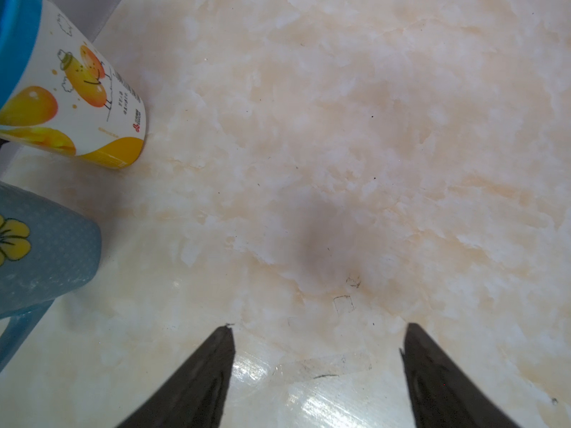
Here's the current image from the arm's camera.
How far is the blue flowered mug from the end of the gripper fingers? In mm, please.
154

